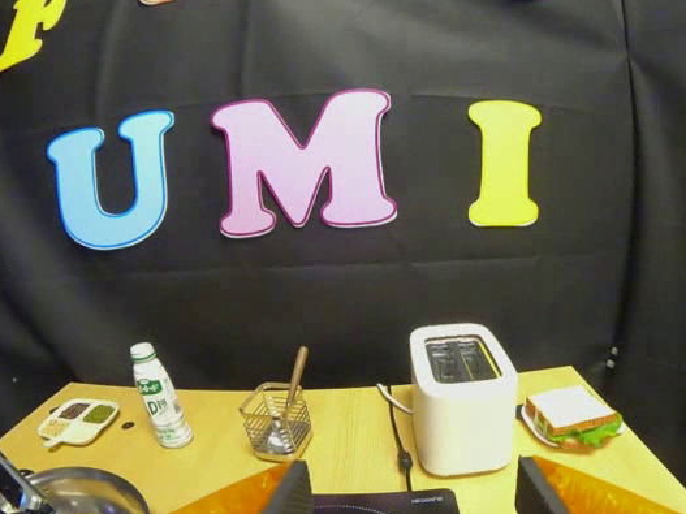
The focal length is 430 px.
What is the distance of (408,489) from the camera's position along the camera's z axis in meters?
0.449

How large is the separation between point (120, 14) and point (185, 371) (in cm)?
103.1

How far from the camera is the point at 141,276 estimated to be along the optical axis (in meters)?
0.895

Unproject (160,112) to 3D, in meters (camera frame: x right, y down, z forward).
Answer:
(-0.420, -0.367, 0.829)

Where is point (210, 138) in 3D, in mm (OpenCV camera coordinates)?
(-295, -291, 850)

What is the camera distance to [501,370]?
1.573 feet

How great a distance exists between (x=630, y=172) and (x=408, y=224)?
60.2 centimetres

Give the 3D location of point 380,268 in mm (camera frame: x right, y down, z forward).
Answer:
(82, 29, 910)

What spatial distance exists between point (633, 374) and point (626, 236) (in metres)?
0.417

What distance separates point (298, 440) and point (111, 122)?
85.1cm

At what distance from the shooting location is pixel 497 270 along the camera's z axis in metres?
0.908

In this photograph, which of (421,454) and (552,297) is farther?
(552,297)

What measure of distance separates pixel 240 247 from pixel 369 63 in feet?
1.754

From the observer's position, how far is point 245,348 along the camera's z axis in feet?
3.099

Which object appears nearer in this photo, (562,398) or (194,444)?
(562,398)

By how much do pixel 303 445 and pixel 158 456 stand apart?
26.5 cm

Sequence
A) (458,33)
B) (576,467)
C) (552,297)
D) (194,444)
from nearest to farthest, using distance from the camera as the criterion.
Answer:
(576,467), (194,444), (458,33), (552,297)

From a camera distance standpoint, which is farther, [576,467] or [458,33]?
[458,33]

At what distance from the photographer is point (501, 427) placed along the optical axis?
0.453 metres

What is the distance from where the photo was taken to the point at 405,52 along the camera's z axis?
82.4 cm

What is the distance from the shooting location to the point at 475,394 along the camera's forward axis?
0.447m

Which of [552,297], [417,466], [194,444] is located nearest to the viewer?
[417,466]

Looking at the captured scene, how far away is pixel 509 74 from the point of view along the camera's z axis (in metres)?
0.826
